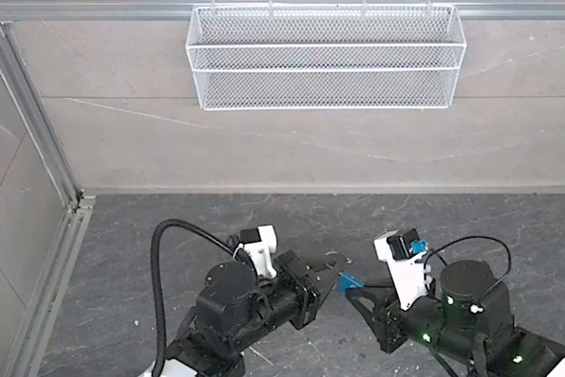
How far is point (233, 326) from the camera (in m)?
0.65
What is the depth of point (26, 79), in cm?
103.1
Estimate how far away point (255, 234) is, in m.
0.78
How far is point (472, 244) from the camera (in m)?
1.14
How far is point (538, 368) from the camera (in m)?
0.58
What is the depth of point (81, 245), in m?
1.15
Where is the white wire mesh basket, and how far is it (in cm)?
(233, 68), 95.6 cm
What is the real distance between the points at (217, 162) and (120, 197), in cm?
23.0
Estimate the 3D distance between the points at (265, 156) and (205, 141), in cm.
12.7
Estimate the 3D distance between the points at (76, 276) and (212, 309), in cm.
60.1
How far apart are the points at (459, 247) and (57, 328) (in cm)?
78.0
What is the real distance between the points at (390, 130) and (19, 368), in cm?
82.9
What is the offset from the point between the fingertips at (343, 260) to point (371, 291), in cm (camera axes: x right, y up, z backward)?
3.3, -3.8, 6.9
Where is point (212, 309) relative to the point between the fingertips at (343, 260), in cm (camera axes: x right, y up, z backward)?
-14.9, -4.8, 17.6
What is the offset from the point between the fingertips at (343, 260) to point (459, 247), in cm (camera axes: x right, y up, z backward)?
25.2, 1.3, -35.5
